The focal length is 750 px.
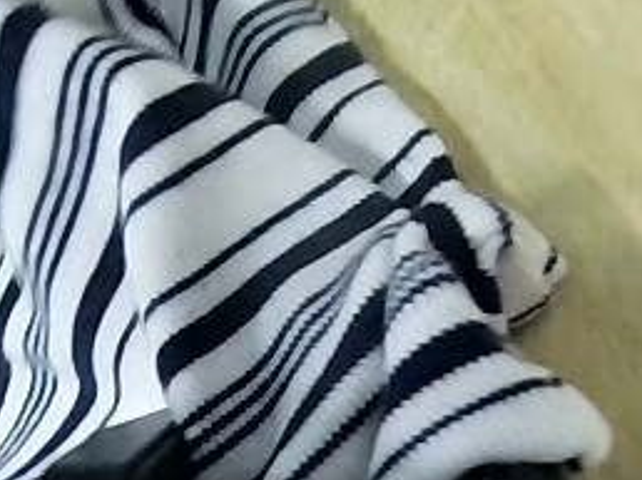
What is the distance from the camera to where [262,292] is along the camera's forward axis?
3.69 inches

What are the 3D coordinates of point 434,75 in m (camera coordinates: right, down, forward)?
(0.017, -0.024, 0.120)

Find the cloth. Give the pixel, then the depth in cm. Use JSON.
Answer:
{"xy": [349, 376], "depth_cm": 8.3}

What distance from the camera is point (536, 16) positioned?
11.3 centimetres

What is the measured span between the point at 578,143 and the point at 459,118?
0.061ft

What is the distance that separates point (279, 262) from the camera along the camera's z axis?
9.5cm

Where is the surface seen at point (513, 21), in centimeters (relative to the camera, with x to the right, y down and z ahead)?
(2.7, -3.0, 11.5)

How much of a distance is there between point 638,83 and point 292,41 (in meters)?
0.05

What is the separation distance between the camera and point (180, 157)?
3.96 inches

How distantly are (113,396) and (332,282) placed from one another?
41 mm

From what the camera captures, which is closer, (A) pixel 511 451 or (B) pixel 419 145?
(A) pixel 511 451

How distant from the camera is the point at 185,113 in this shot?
0.10 m

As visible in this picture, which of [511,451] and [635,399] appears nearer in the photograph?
[511,451]

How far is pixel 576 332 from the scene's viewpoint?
0.334ft

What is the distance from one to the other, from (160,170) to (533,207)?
5.1 cm

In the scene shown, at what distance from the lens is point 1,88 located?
0.385 ft

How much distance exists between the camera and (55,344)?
0.389 feet
